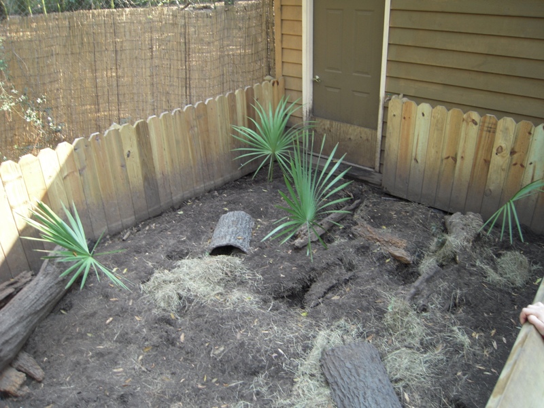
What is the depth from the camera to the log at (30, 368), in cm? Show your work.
Edge pixels: (15, 357), (44, 375)
Actual span across the view ~ 21.6 cm
Apparent span = sqrt((44 - 15)**2 + (375 - 357)**2) = 34 px
Focal length ~ 440 px
Depth = focal length * actual span / apparent span = 440 * 21.6 / 34 = 279.5 cm
